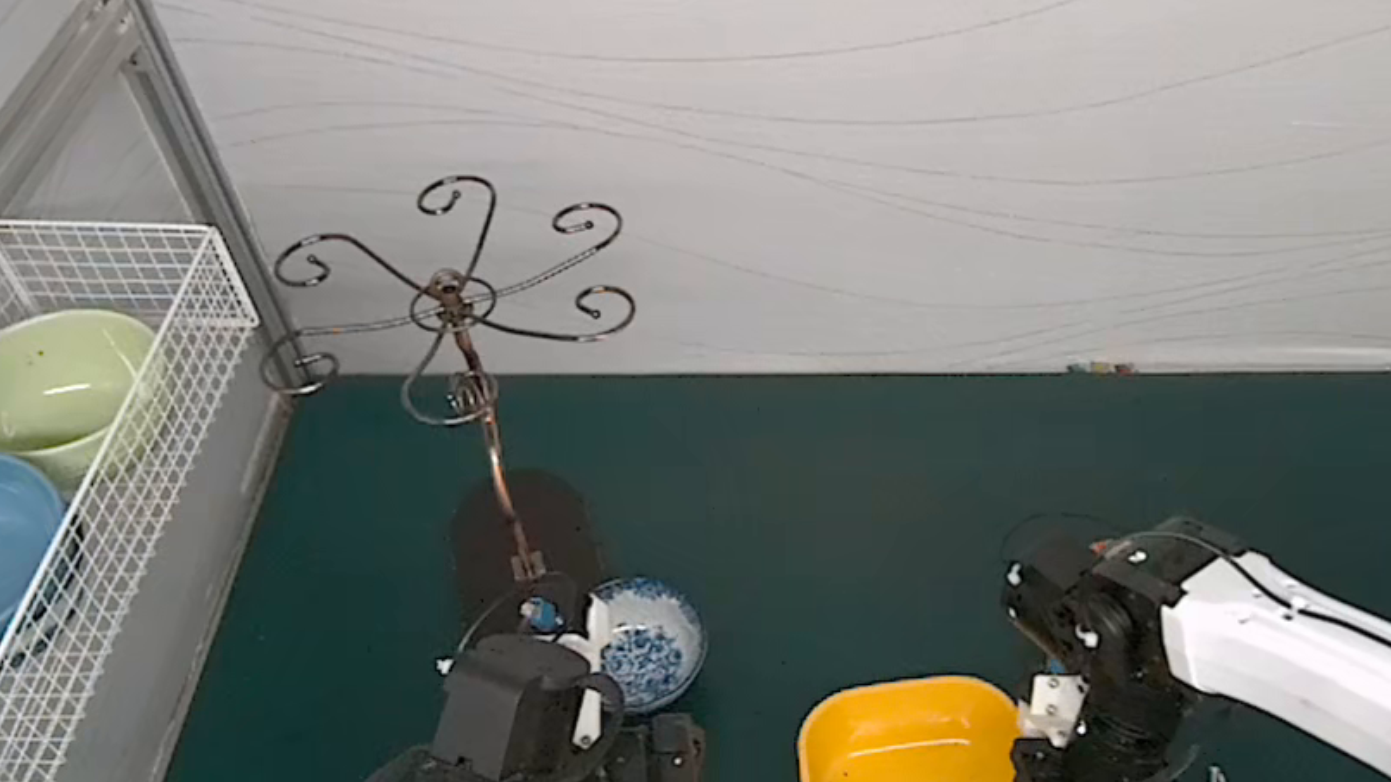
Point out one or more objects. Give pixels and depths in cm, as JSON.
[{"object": "metal mug tree stand", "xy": [458, 377], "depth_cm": 92.8}, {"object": "blue white floral bowl", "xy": [654, 639], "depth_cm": 102.8}]
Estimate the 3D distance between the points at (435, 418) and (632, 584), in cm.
29.8
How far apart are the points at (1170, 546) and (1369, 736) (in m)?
0.152
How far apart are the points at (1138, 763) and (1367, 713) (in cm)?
20.3
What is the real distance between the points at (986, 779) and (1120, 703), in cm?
25.7
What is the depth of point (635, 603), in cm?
101.7
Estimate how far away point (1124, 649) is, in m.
0.669
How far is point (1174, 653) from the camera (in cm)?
65.1
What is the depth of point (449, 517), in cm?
110.7
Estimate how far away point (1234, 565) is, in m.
0.649
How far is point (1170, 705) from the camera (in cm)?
71.8
